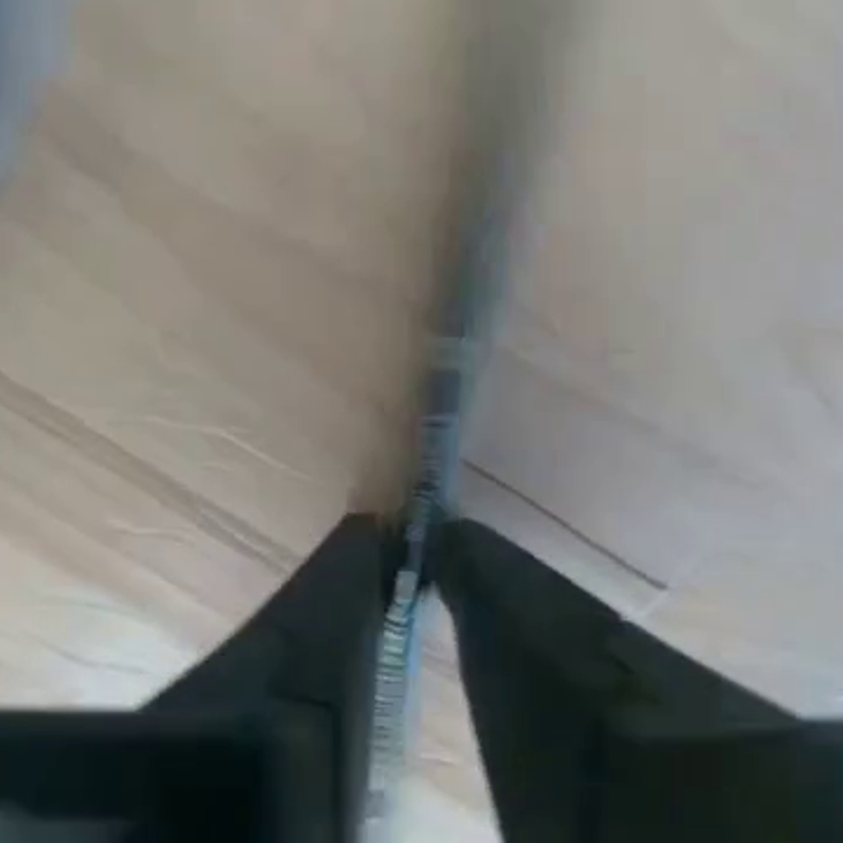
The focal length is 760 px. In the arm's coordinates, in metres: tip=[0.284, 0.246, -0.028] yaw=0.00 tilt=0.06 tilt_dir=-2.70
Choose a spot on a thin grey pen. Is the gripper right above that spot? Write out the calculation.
Thin grey pen: pixel (415, 528)
Going straight down, the gripper lands at: (419, 549)
Error right in the picture ≈ -0.002 m
Error up in the picture ≈ 0.012 m
Picture right, in the arm's axes = (cos(yaw), sin(yaw)) = (cos(0.00), sin(0.00)) = (1.000, 0.000)
Picture up, in the arm's axes = (-sin(yaw), cos(yaw)) = (0.000, 1.000)
Move = error right × picture right + error up × picture up = -0.002 × (1.000, 0.000) + 0.012 × (0.000, 1.000) = (-0.002, 0.012) m
Goal = tip + move = (0.284, 0.246) + (-0.002, 0.012) = (0.282, 0.258) m
Length of the move = √((-0.002)² + 0.012²) = 0.012 m
Lined up (within 0.02 m)? 0.012 < 0.02, so yes
